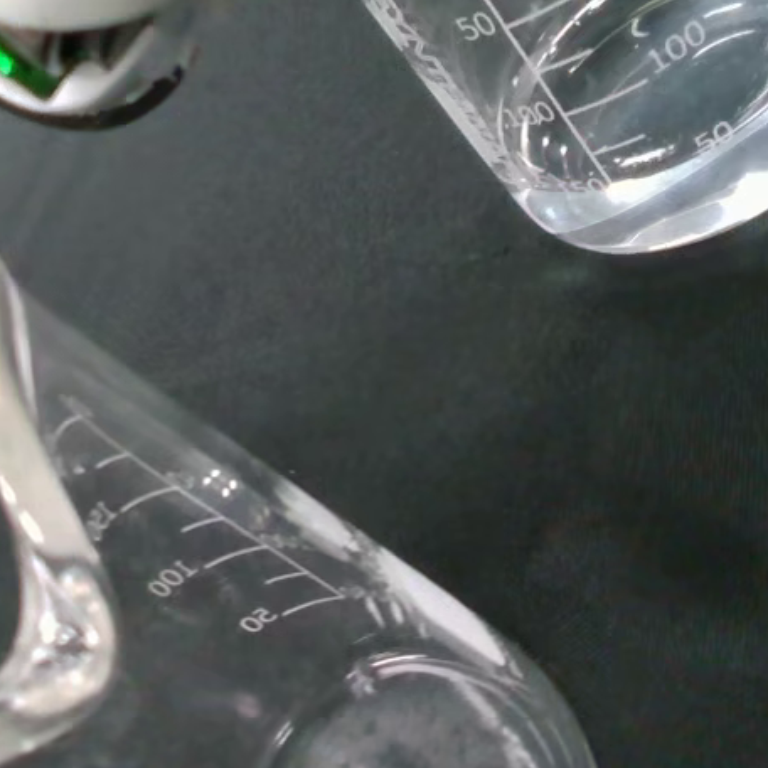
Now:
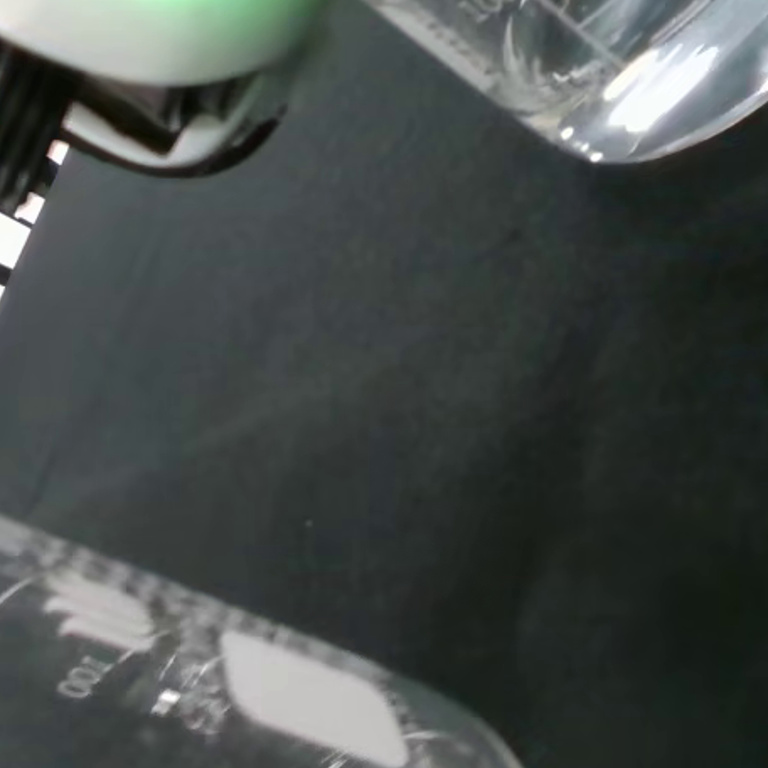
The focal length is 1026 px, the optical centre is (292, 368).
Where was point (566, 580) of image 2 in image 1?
[575, 535]
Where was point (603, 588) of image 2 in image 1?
[612, 544]
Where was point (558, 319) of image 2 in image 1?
[556, 327]
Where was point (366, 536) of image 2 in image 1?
[358, 487]
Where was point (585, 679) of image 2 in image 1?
[597, 611]
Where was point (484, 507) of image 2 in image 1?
[488, 473]
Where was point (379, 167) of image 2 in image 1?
[347, 162]
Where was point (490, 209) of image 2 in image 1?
[479, 223]
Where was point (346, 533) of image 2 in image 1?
[333, 483]
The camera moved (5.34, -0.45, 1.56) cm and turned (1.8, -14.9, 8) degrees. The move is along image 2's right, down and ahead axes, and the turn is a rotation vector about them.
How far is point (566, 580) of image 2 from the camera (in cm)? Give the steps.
Match in image 1: (575, 535)
Lens distortion: small
With the camera's turn undone = (575, 535) rotated by (-1.8, 14.9, -8) degrees = (921, 524)
Parallax in x = 921 - 566 = 355 px
Pixels from centre = 921 - 292 = 629 px
Depth = (focal length * move right - pixels from centre * move ahead) / parallax = (1026 * 5.34 - 629 * 1.56) / 355 = (5478.84 - 981.24) / 355 = 4497.6 / 355 = 12.7 cm
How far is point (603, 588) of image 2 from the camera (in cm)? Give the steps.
Match in image 1: (612, 544)
Lens distortion: small
With the camera's turn undone = (612, 544) rotated by (-1.8, 14.9, -8) degrees = (969, 530)
Parallax in x = 969 - 603 = 366 px
Pixels from centre = 969 - 292 = 677 px
Depth = (focal length * move right - pixels from centre * move ahead) / parallax = (1026 * 5.34 - 677 * 1.56) / 366 = (5478.84 - 1056.12) / 366 = 4422.72 / 366 = 12.1 cm
